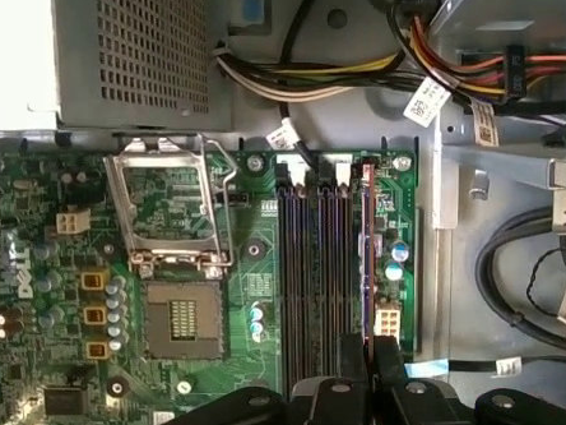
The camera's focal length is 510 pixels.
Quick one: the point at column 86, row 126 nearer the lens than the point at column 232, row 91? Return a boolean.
True
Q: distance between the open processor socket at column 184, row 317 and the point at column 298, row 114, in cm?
My estimate is 11.9cm.
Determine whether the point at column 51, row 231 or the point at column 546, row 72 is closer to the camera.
That's the point at column 546, row 72.
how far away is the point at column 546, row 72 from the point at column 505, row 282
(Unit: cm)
Looks like 11.0cm.
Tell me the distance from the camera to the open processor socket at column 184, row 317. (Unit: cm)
Close to 26.6cm.
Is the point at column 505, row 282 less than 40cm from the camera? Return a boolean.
True
